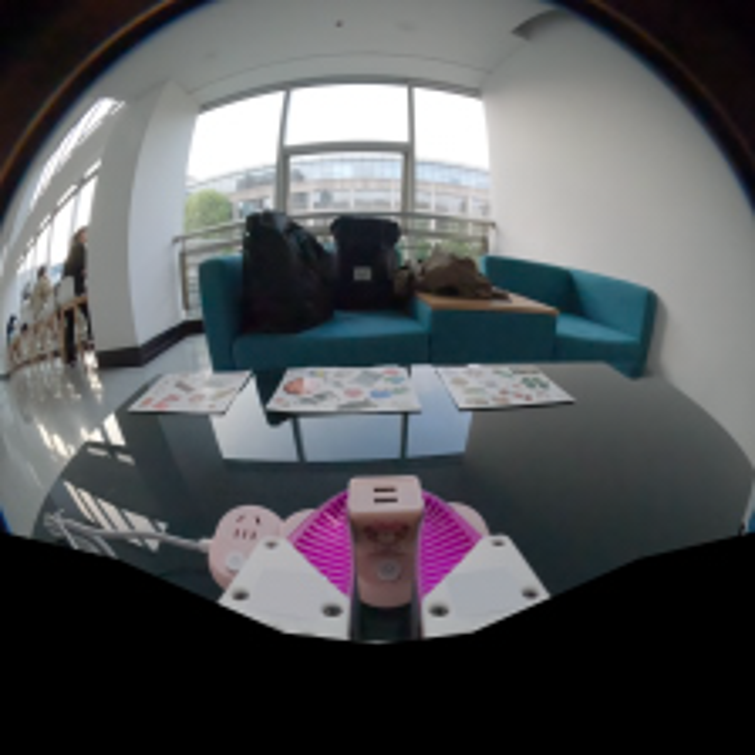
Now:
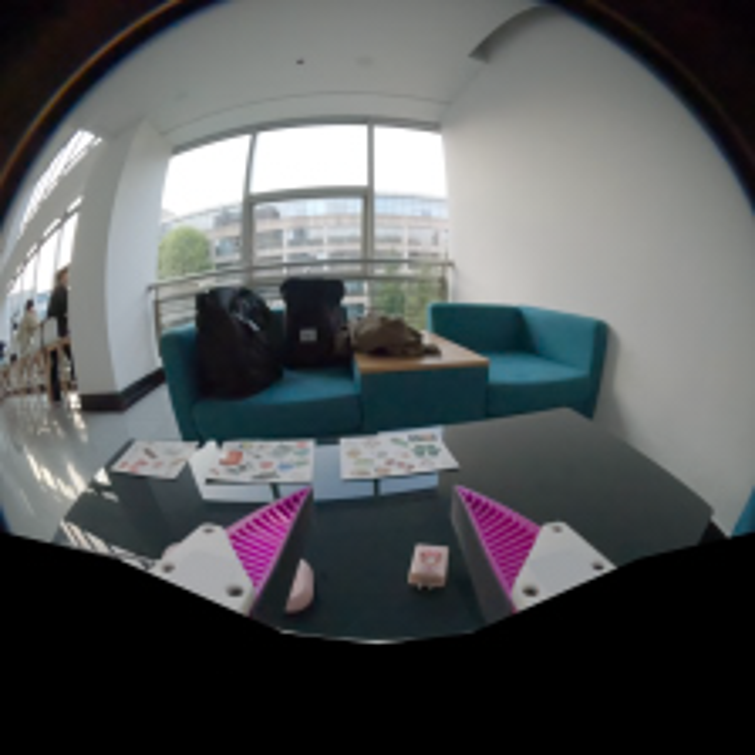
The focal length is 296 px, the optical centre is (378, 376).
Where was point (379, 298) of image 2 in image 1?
[420, 252]
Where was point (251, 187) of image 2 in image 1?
[285, 140]
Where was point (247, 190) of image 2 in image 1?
[281, 143]
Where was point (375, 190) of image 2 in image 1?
[416, 148]
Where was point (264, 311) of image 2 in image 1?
[315, 246]
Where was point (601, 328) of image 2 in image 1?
[651, 298]
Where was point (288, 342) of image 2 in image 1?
[339, 281]
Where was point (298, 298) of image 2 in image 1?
[350, 236]
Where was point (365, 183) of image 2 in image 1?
[406, 140]
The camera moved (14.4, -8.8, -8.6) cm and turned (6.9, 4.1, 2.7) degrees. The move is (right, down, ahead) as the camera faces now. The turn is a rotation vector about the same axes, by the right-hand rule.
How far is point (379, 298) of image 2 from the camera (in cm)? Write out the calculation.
In image 1: (420, 252)
Lens distortion: too large to triangulate
Depth ≈ 304.7 cm
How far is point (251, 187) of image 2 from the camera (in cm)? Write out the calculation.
In image 1: (285, 140)
Lens distortion: too large to triangulate
Depth ≈ 252.8 cm
